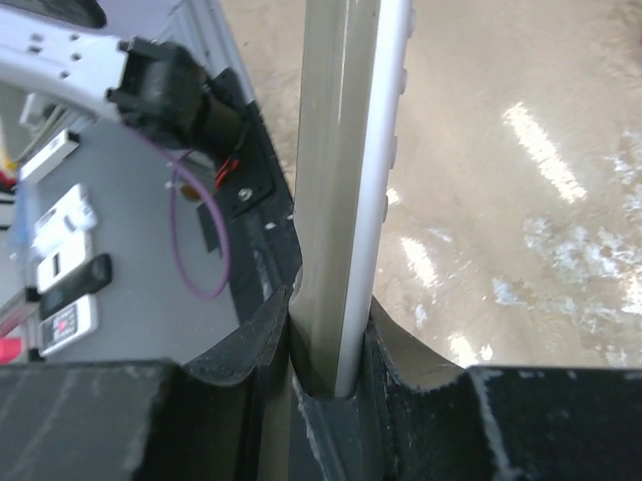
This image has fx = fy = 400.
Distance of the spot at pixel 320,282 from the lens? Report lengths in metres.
0.09 metres.
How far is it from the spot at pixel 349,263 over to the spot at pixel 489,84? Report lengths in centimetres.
Around 31 centimetres, point to point.
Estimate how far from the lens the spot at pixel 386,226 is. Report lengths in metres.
I'd say 0.36 metres.
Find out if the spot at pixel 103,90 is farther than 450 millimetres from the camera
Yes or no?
no
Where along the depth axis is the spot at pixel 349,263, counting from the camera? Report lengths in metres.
Depth: 0.09 metres.
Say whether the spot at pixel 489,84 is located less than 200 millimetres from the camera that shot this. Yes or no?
no
